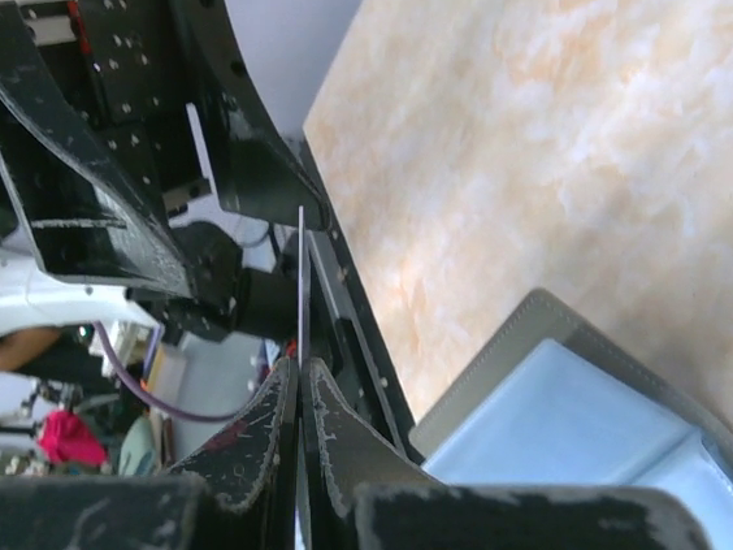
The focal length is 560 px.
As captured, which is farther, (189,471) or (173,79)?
(173,79)

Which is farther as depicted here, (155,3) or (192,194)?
(192,194)

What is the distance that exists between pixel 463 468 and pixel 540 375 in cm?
5.1

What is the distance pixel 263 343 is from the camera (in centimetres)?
59.4

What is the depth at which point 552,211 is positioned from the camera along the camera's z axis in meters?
0.299

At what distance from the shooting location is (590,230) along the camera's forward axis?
27.5cm

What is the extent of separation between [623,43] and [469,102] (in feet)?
0.380

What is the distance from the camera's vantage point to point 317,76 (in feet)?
2.329

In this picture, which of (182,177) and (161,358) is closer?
(182,177)

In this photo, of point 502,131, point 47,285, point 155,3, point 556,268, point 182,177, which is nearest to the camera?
point 155,3

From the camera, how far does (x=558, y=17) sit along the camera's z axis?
334 millimetres

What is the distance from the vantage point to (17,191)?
199 mm

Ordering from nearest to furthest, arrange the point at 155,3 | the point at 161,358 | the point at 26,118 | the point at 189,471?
1. the point at 189,471
2. the point at 26,118
3. the point at 155,3
4. the point at 161,358

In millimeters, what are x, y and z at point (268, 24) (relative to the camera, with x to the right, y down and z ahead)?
(-116, -294, 658)

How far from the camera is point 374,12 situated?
0.572m

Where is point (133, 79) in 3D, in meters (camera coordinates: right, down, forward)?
(-0.097, -0.081, 0.226)

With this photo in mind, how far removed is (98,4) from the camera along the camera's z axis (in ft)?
0.694

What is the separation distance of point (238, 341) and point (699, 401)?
21.29 inches

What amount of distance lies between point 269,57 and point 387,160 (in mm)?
304

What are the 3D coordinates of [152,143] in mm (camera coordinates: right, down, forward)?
(-94, -58, 241)

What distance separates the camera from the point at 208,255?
447 millimetres

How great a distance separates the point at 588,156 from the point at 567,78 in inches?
2.13

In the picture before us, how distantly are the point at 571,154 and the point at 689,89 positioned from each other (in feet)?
0.195
